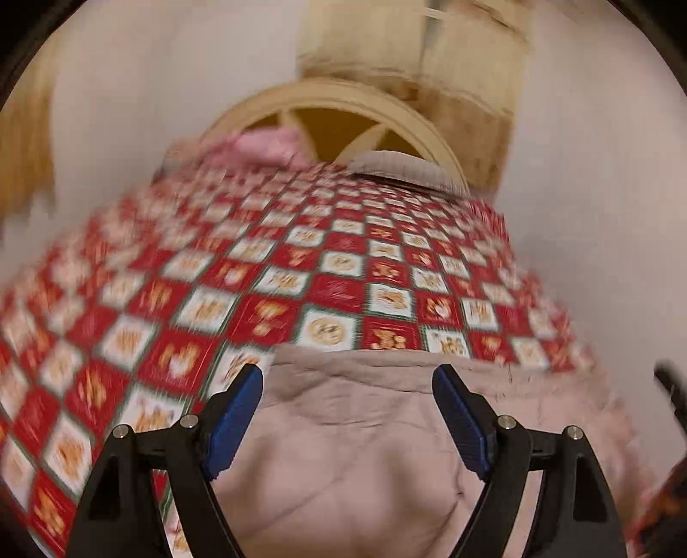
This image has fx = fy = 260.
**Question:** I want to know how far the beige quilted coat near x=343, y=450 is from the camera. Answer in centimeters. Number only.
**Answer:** 20.1

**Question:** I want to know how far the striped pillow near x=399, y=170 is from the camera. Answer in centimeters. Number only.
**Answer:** 115.1

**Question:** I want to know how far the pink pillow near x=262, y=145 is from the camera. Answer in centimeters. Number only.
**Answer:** 102.0

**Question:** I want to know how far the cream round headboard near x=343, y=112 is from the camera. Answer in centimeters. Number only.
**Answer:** 125.5

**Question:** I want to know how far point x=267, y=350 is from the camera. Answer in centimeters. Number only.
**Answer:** 30.1

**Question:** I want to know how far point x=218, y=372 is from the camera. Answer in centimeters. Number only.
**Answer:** 26.1

